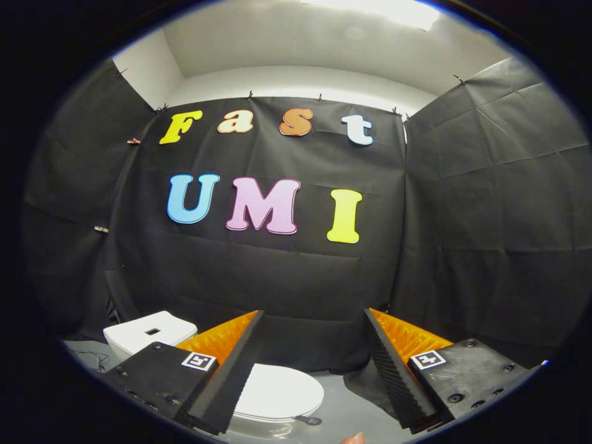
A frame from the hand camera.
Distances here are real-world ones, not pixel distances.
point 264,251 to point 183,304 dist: 59 cm.
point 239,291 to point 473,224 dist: 110 cm.
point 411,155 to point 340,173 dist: 47 cm.
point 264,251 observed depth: 95 cm.
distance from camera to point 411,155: 100 cm.
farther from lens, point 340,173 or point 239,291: Point 340,173.
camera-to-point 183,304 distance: 89 cm.
